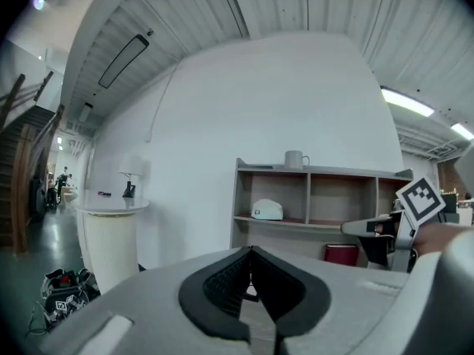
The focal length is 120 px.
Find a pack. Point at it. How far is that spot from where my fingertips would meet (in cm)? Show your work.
Where the fingertips would meet: pixel (262, 243), depth ≈ 11.0 cm
Pack: pixel (266, 210), depth ≈ 51.1 cm
Ahead = object depth − fingertip depth = 51.1 − 11.0 = 40.1 cm
Right of the fingertips ≈ 4.5 cm
Down from the fingertips ≈ 4.7 cm
Distance = √(ahead² + right² + down²) = √(40.1² + 4.5² + 4.7²) = 40.6 cm
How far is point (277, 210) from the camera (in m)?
0.51
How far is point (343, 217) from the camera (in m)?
0.54
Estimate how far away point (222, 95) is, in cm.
79.7
